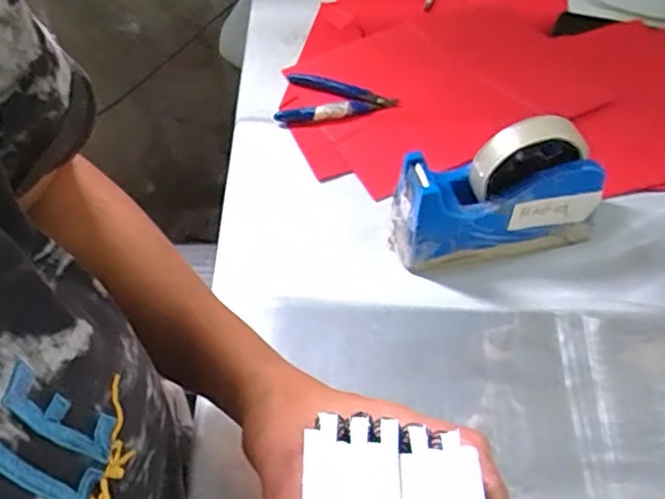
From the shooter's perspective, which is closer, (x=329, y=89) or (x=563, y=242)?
(x=563, y=242)

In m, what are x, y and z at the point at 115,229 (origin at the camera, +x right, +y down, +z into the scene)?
(-0.121, -0.011, 0.354)

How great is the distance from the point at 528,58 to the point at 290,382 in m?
0.487

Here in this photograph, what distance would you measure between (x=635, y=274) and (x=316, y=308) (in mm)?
258

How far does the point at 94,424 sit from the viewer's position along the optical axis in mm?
215

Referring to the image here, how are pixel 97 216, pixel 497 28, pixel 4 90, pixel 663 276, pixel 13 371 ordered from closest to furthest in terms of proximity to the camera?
pixel 13 371 → pixel 4 90 → pixel 97 216 → pixel 663 276 → pixel 497 28

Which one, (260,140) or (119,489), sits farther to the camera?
(260,140)

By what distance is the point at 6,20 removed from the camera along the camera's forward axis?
0.813ft

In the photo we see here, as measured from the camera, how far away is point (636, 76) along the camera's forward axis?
62.1 cm

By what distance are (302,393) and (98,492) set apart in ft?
0.377

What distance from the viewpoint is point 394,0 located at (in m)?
0.753

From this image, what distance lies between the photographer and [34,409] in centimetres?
19.4

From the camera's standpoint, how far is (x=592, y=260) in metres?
0.518

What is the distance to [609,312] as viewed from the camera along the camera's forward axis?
19.39 inches

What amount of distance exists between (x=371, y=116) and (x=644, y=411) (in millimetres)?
359

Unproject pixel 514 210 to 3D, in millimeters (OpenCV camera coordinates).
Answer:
(140, -30, 490)

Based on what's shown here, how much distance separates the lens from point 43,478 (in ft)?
0.631

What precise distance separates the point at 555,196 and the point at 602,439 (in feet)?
0.594

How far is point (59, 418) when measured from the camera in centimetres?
20.3

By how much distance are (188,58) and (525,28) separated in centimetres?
56.2

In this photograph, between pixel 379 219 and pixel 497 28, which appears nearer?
pixel 379 219

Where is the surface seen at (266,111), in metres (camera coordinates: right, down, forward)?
(-0.068, -0.142, 0.655)

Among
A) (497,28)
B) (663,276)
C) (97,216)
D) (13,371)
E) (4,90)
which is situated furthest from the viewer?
(497,28)
